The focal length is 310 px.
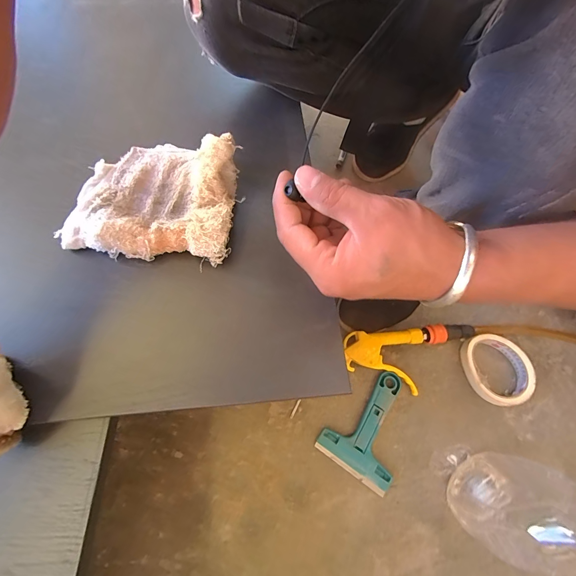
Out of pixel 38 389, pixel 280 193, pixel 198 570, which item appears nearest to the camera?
pixel 280 193

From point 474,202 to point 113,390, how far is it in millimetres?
348

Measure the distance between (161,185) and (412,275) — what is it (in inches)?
11.35

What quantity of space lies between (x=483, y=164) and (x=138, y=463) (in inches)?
19.97

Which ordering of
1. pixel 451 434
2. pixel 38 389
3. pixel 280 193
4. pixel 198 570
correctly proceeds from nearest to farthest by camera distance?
pixel 280 193, pixel 38 389, pixel 198 570, pixel 451 434

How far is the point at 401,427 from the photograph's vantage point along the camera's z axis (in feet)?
1.480

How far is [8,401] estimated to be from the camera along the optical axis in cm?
22.7

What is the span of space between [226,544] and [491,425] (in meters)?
0.382

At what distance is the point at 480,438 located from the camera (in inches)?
17.87

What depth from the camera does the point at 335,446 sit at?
1.422 ft

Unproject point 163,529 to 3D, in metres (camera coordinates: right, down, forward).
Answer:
(-0.152, 0.290, 0.398)

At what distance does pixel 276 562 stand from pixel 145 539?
0.523 ft

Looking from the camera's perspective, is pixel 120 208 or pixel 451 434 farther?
pixel 451 434

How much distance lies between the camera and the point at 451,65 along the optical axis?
46.0cm

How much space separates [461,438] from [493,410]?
64mm

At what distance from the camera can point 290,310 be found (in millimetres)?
318

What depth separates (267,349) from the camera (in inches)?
12.12

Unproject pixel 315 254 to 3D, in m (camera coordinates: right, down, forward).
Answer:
(0.018, -0.023, 0.201)

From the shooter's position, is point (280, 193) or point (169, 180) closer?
point (280, 193)

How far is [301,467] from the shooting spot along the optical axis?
1.409ft

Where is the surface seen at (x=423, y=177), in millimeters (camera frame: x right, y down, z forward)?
(275, -228, 624)

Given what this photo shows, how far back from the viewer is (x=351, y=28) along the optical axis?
0.323m

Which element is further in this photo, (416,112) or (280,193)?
(416,112)
